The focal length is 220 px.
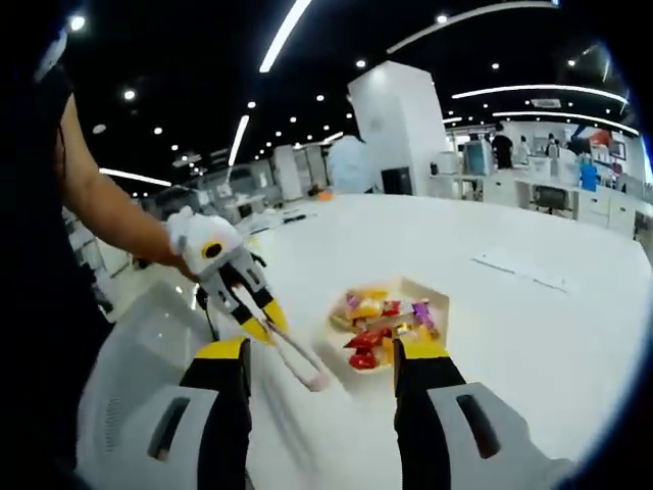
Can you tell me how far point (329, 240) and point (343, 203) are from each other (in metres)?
0.791

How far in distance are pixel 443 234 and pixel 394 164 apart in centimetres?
264.2

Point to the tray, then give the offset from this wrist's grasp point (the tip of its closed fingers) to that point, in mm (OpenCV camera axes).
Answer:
(434, 301), offset (179, 39, 199)

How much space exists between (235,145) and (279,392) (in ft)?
19.571

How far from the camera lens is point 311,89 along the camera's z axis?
3237 millimetres

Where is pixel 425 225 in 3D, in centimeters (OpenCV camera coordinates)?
(38.9, -8.0, 74.9)

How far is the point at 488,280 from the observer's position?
35.3 cm

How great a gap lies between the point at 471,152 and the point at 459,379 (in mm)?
2710

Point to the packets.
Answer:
[365,340]

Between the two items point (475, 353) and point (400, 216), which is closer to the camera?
point (475, 353)

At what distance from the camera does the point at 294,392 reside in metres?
0.242

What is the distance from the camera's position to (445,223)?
722mm

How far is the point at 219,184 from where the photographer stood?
5.266 meters

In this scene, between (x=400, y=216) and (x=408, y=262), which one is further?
(x=400, y=216)

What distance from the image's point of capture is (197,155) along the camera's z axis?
4685 millimetres

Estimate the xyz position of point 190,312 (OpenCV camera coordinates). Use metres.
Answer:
(-0.276, 0.139, 0.376)

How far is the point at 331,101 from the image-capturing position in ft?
12.806

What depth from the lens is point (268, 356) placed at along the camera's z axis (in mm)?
316

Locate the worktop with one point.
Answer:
[531,296]

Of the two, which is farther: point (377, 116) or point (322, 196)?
point (377, 116)
